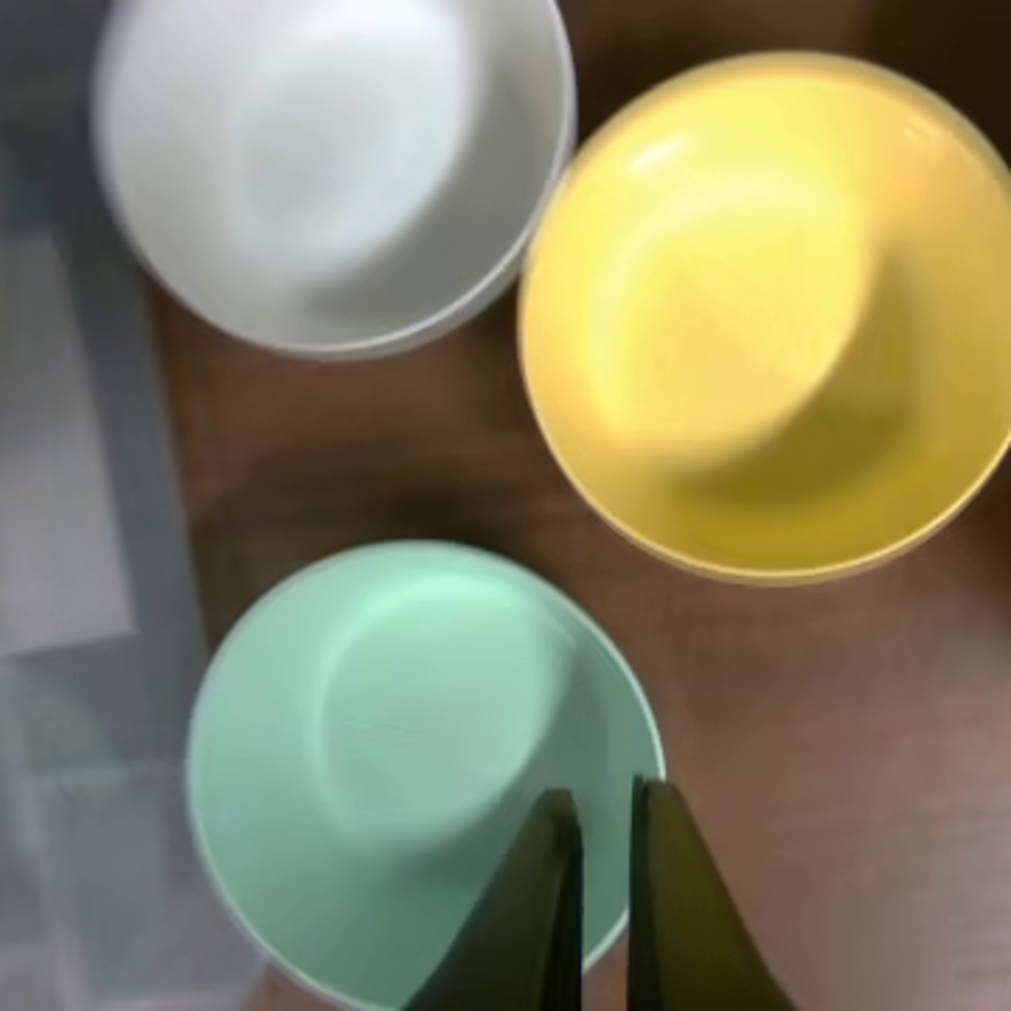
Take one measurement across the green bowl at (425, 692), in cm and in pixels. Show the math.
Actual size ≈ 12.3 cm
Opposite edges: (191, 817), (653, 720)
Size in the image = sqrt((653 - 191)^2 + (817 - 720)^2) = 472 px
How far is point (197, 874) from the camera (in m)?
0.275
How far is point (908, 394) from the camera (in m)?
0.247
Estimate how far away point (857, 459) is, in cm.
25.0
